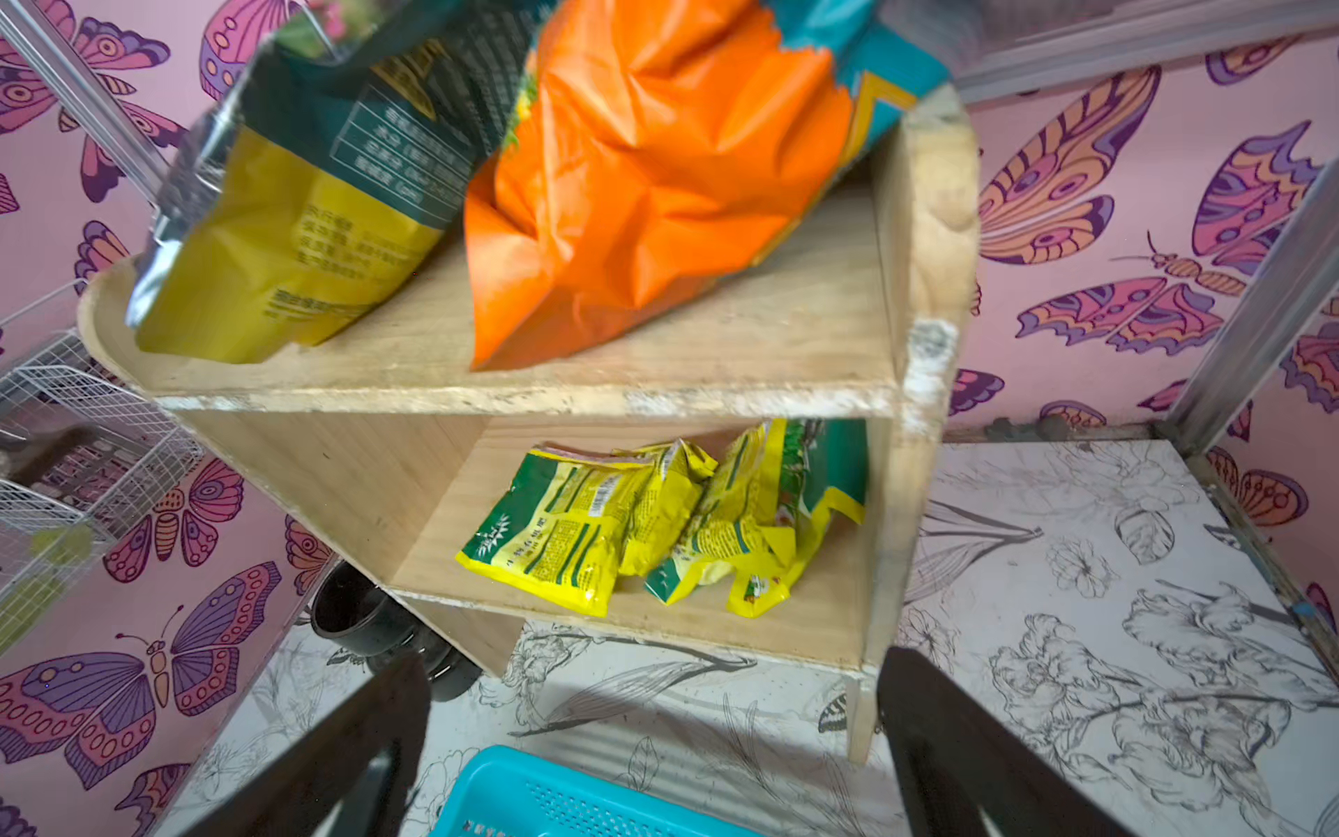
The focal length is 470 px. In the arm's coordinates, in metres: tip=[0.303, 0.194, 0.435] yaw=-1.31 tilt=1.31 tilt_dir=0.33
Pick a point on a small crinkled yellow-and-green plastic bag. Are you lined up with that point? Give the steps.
Small crinkled yellow-and-green plastic bag: pixel (546, 545)
Going straight down, the gripper lands: below the picture
Gap right in the picture: about -0.139 m
Gap up in the picture: about 0.167 m
Picture right, in the arm's axes = (cos(yaw), sin(yaw)) = (cos(-1.31), sin(-1.31)) = (0.258, -0.966)
Picture up, in the arm's axes = (-sin(yaw), cos(yaw)) = (0.966, 0.258)
Move = gap right * picture right + gap up * picture up = -0.139 * (0.258, -0.966) + 0.167 * (0.966, 0.258) = (0.125, 0.177) m
Goal = tip + move = (0.303, 0.194) + (0.125, 0.177) = (0.428, 0.371) m
Distance to move = sqrt(0.125^2 + 0.177^2) = 0.217 m
Lined up (within 0.02 m)? 0.217 >= 0.02, so no
